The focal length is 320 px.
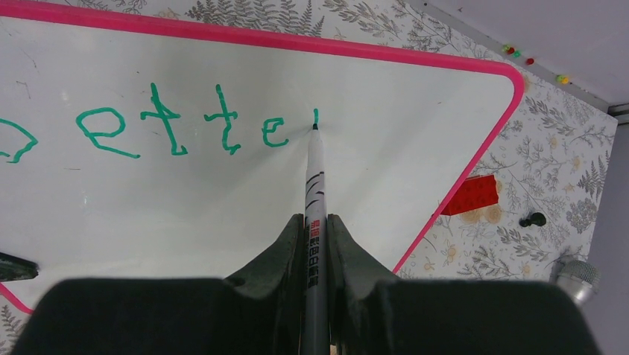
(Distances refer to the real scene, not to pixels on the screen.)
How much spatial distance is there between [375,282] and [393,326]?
42mm

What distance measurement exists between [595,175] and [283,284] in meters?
0.648

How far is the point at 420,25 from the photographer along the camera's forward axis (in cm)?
43.6

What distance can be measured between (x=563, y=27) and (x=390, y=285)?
0.544 metres

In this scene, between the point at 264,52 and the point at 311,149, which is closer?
the point at 264,52

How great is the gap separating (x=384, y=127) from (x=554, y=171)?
1.470ft

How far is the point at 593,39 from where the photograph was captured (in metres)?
0.426

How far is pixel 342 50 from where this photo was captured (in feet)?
0.511

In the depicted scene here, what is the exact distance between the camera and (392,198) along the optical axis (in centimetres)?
24.5

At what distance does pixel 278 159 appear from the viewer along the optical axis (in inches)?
7.84

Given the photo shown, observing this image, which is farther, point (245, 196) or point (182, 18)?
point (182, 18)

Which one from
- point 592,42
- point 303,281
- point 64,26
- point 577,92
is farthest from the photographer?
point 577,92

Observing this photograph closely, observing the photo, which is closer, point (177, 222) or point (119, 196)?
point (119, 196)

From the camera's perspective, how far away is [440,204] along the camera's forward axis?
0.260 metres

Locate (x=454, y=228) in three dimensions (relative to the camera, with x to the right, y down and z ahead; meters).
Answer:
(0.192, 0.070, 0.440)

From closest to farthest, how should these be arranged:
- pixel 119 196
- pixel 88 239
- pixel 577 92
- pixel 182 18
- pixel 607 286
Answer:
pixel 119 196 < pixel 88 239 < pixel 182 18 < pixel 607 286 < pixel 577 92

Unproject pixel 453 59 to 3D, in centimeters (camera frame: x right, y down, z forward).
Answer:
(7.3, -6.2, 17.0)

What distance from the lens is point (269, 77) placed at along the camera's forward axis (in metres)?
0.160

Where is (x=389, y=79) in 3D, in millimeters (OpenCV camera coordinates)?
(40, -52, 171)

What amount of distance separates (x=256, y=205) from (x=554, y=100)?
519mm

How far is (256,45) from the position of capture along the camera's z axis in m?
0.148

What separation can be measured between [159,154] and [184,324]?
0.172 metres

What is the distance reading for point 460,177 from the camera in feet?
0.785
